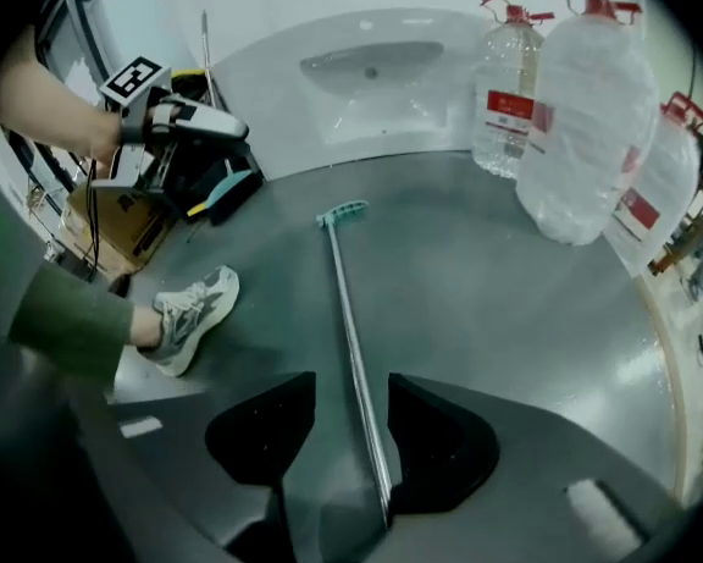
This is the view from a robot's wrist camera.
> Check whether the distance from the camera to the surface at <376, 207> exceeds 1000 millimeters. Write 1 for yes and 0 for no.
0
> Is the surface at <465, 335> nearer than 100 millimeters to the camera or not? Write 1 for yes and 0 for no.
0
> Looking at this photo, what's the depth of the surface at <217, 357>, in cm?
approximately 26.1 centimeters
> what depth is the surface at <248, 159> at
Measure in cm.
approximately 64.6 centimeters
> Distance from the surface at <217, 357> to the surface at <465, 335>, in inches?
approximately 15.4 inches
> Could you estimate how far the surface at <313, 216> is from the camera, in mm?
approximately 459 millimeters
